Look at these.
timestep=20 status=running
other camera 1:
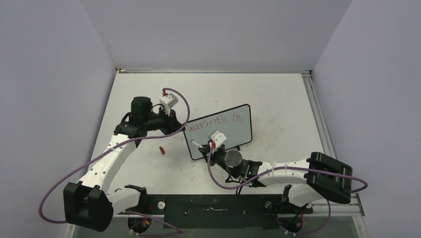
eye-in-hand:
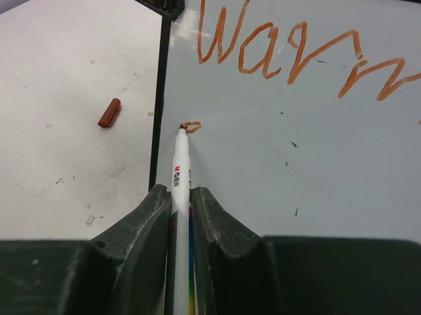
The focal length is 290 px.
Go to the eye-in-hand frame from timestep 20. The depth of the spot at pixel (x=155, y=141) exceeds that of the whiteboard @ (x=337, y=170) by 4.2 cm.
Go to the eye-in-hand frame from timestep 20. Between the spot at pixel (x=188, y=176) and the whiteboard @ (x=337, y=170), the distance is 8.0 cm.
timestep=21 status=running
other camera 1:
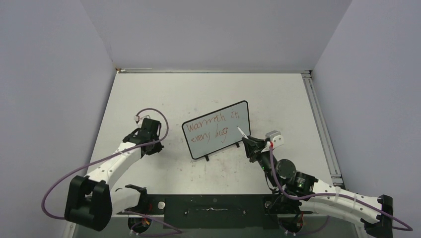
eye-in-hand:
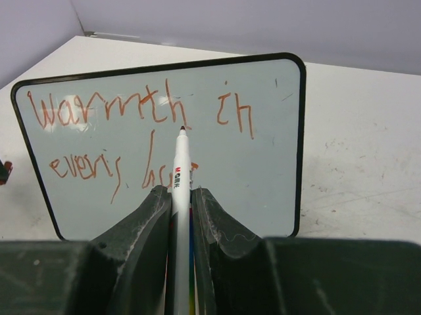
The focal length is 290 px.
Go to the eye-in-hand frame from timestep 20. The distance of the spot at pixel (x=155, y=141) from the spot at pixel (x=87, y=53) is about 29.6 cm.
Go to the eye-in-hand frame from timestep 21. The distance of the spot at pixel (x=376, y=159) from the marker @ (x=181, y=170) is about 38.9 cm.
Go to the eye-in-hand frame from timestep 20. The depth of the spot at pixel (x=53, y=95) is 36.6 cm.
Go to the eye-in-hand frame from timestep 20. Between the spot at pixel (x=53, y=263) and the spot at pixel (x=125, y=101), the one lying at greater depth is the spot at pixel (x=125, y=101).
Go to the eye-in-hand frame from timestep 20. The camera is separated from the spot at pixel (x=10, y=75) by 38.5 cm.
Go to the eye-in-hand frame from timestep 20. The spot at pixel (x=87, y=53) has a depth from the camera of 41.2 cm.
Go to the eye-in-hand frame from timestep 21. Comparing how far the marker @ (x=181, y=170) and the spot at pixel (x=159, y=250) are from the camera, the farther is the marker @ (x=181, y=170).
